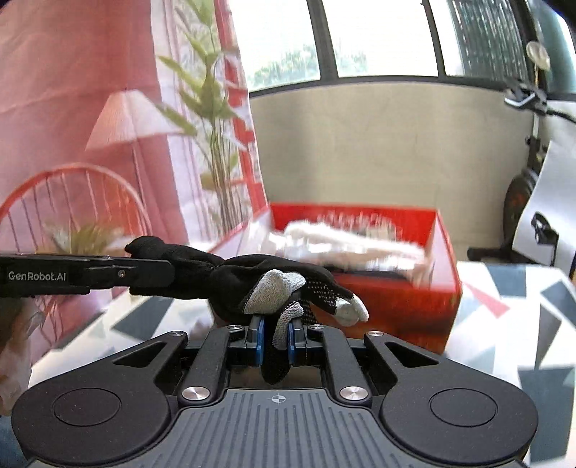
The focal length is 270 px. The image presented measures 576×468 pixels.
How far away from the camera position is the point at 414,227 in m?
0.402

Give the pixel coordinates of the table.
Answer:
[522,316]

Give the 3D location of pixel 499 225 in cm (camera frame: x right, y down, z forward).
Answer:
(144.8, -16.8, 128.5)

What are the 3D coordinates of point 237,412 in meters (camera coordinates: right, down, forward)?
(-0.008, 0.035, 0.050)

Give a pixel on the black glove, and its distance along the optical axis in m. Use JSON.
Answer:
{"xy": [230, 284], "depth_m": 0.147}

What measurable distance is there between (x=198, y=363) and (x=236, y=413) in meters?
0.024

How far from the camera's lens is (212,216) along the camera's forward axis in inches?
31.07

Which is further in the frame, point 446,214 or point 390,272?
point 446,214

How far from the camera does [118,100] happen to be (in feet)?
1.466

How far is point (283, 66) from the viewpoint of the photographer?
5.013 feet

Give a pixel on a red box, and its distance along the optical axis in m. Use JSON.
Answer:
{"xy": [444, 288], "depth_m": 0.206}

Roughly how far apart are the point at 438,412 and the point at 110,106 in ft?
2.141

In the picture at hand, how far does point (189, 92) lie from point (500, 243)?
191.7cm

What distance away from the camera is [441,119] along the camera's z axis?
119.5 centimetres

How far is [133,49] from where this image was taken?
43.0cm

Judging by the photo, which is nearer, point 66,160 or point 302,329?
point 302,329

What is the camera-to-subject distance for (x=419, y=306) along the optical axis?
224mm

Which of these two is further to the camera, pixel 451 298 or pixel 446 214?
pixel 446 214

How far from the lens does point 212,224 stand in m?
0.794

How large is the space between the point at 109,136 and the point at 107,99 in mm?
88
